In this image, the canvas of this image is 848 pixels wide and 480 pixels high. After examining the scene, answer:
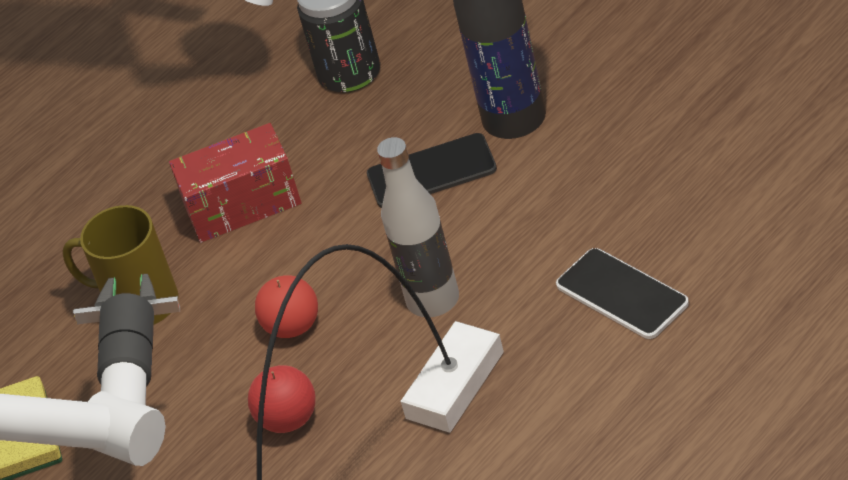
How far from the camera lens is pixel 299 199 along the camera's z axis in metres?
3.073

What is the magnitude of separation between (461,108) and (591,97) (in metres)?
0.154

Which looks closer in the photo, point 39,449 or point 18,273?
point 39,449

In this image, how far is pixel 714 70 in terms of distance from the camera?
3.105 meters

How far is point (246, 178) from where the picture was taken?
3.026m

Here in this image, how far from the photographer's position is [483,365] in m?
2.824

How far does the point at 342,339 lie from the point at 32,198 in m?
0.482

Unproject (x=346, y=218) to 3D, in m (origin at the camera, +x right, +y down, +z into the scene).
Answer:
(-0.089, -0.025, 3.049)

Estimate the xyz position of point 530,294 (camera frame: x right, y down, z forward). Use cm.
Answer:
(11.6, 5.9, 291.2)

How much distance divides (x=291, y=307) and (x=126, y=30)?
622 millimetres

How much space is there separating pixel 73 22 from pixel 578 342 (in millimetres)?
902

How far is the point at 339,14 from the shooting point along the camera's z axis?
3115 mm

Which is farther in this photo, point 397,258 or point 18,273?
point 18,273

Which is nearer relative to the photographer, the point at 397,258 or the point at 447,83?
the point at 397,258

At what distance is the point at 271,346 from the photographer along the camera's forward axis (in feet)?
8.192

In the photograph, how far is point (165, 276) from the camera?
2.971 metres

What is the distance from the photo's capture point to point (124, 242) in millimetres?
3002
